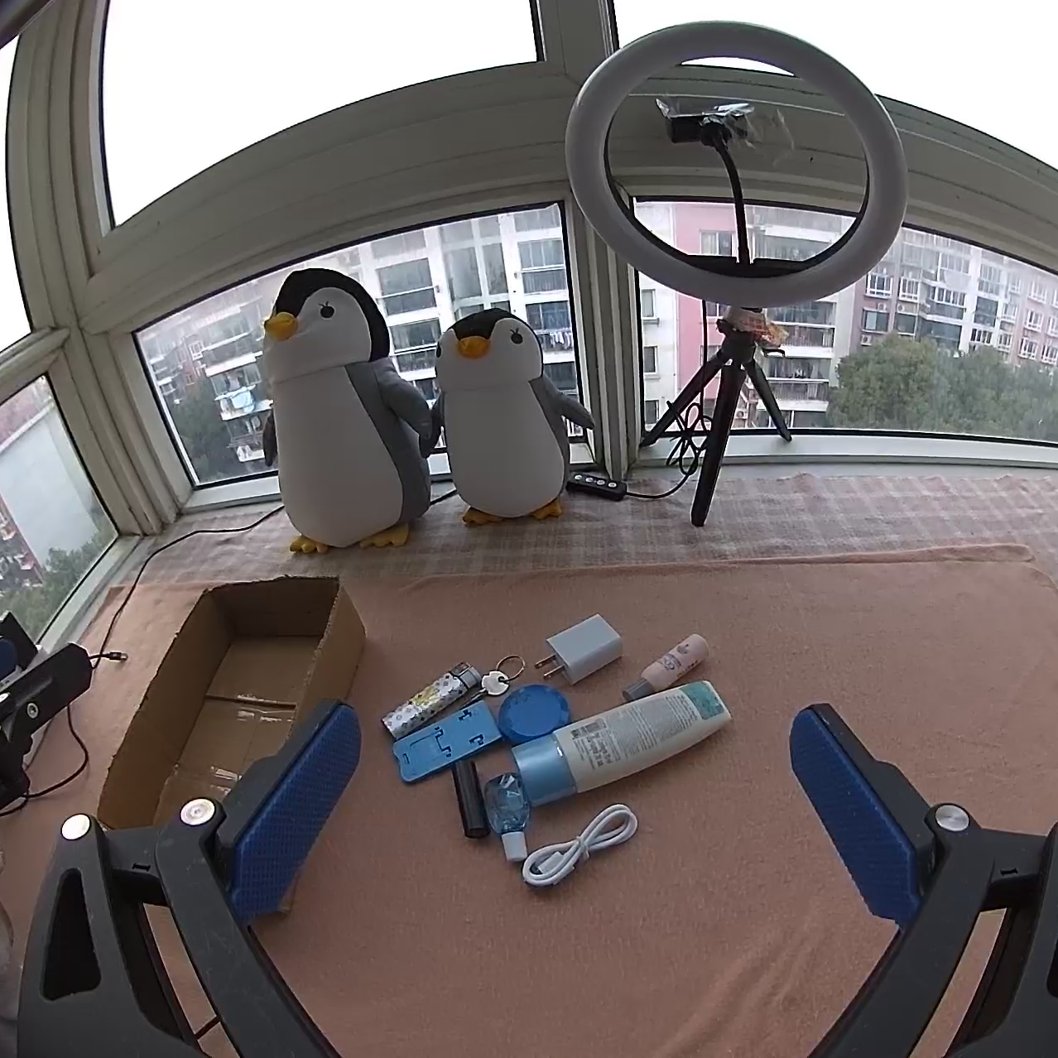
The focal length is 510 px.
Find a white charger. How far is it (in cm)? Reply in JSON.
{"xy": [584, 649], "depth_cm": 36.9}
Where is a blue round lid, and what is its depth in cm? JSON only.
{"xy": [536, 713], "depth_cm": 34.0}
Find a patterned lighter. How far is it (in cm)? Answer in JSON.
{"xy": [430, 699], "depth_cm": 35.9}
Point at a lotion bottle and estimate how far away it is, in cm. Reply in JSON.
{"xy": [629, 740], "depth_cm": 30.2}
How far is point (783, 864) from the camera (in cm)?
24.8
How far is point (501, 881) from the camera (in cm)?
26.1
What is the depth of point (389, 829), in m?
0.288
